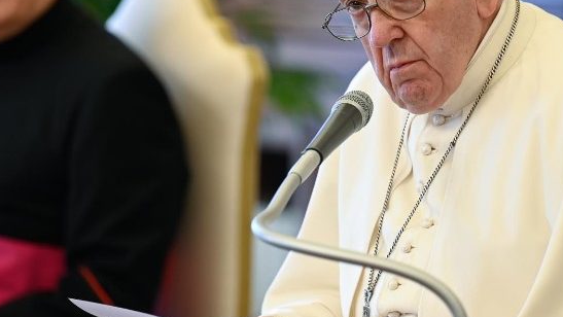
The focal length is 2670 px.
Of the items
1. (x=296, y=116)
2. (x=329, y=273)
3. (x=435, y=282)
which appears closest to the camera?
(x=435, y=282)

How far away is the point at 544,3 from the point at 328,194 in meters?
3.78

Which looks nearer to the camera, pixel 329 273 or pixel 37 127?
pixel 329 273

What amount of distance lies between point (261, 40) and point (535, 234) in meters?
6.10

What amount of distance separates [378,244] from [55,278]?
2.07 m

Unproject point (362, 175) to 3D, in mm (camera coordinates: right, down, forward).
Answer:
(144, 30, 4719)

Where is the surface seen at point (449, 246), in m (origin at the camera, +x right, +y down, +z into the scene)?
(0.26, 0.14, 4.19)

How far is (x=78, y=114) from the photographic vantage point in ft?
21.2

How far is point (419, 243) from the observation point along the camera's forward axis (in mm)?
4322

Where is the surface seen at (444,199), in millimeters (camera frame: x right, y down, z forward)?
(264, 66, 4325)

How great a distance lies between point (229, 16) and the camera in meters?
10.5

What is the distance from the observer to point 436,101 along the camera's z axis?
4.18m

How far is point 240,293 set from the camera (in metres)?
6.32

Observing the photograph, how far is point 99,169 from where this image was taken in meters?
6.20

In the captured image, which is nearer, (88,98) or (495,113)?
(495,113)

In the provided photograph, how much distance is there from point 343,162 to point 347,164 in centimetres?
1

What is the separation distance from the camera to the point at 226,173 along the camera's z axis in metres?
6.38

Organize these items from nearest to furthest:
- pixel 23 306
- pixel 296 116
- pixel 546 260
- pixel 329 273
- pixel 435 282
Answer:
pixel 435 282 < pixel 546 260 < pixel 329 273 < pixel 23 306 < pixel 296 116

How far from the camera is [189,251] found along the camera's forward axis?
259 inches

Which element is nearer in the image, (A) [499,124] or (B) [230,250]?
(A) [499,124]

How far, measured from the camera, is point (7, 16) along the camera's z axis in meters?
6.91

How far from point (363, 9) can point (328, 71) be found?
6317 mm

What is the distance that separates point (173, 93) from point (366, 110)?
3253mm
